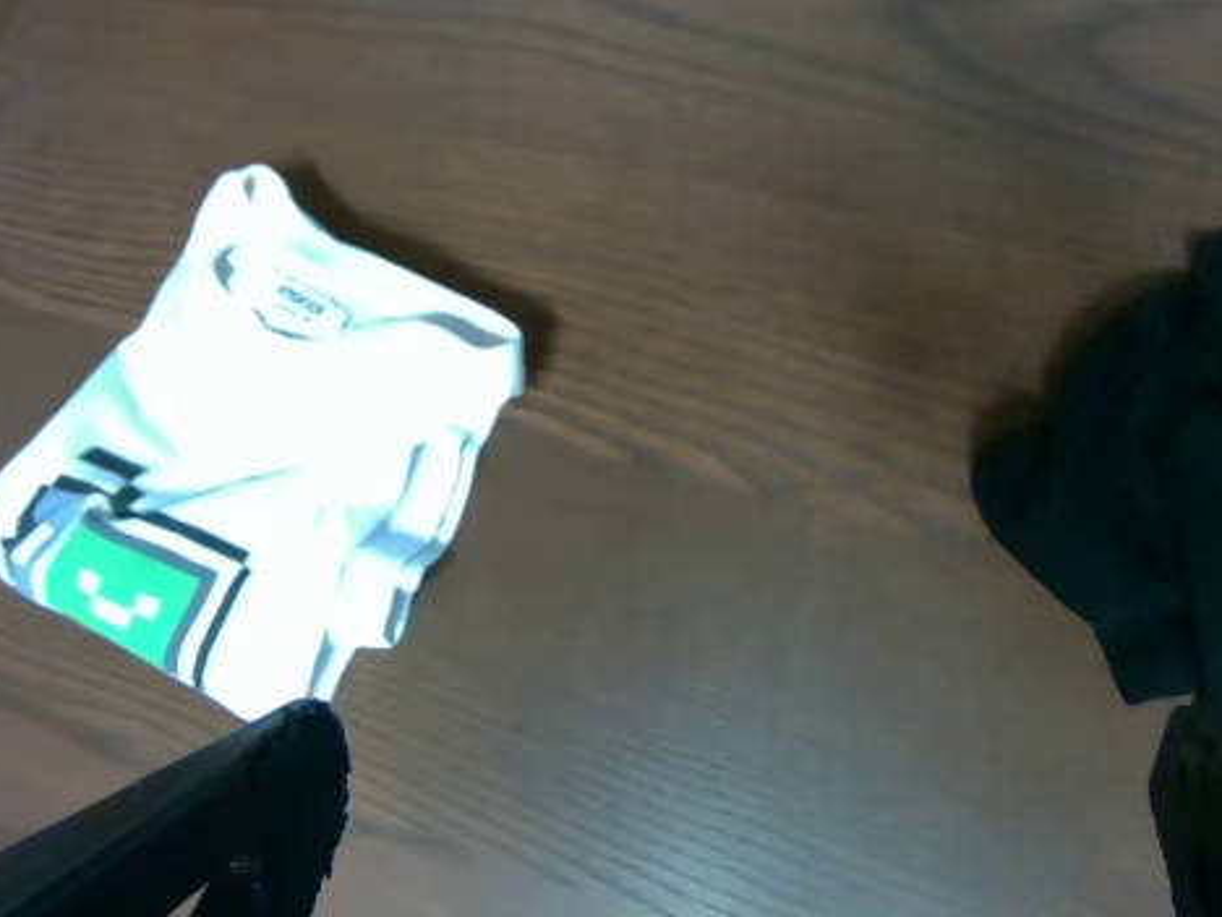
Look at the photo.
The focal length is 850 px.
To centre the garment at pixel x=223, y=510 in a zoomed-in view, which direction should the view window pan, left or right? -> Left.
If I flick the garment at pixel x=223, y=510 sideways toward whichever left-or-right border of the image is closest, does it go right or left? -> Left.
